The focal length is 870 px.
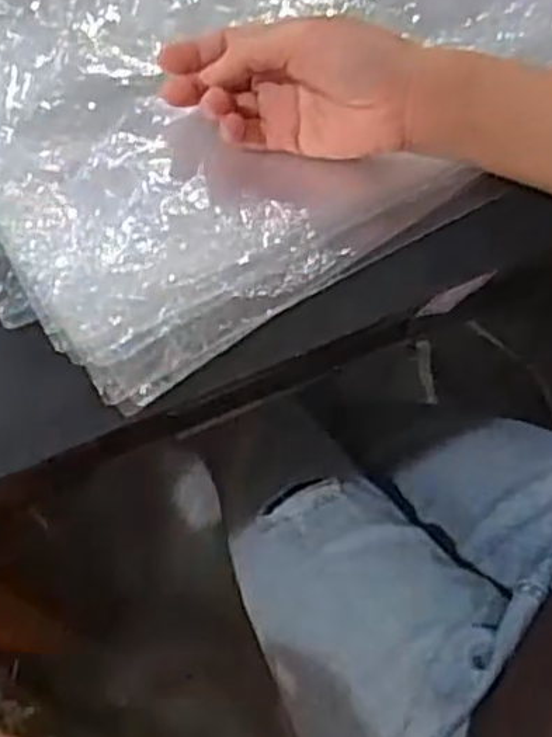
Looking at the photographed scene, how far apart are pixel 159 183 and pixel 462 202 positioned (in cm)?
15.4

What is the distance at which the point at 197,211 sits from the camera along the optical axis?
0.426 m

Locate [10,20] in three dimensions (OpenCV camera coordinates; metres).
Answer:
(-0.148, -0.195, 0.471)

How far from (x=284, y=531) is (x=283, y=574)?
0.108 feet

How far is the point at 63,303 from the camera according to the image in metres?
0.396

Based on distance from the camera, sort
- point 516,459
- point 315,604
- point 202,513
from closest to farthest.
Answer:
point 315,604 < point 516,459 < point 202,513

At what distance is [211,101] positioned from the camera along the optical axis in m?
0.414

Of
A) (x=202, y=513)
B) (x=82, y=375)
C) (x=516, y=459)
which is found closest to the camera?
(x=82, y=375)

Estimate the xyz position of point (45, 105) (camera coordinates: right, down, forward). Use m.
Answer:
(-0.120, -0.137, 0.440)

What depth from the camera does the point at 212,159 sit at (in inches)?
17.47

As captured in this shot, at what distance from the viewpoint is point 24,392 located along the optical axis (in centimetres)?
38.9

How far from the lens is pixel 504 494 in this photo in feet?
2.213

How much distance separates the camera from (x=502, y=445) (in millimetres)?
723

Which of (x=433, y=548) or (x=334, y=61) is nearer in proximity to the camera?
(x=334, y=61)

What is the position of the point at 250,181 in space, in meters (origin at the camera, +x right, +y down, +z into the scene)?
(-0.014, -0.099, 0.452)

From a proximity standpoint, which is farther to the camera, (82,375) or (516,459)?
(516,459)

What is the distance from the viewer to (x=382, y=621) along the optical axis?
58.2cm

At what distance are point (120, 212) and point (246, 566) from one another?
0.335 metres

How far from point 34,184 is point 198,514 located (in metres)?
0.777

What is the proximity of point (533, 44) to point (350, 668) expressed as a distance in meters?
0.396

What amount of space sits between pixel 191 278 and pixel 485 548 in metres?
0.376

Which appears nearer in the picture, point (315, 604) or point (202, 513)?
point (315, 604)

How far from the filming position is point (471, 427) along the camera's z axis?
78.7 cm
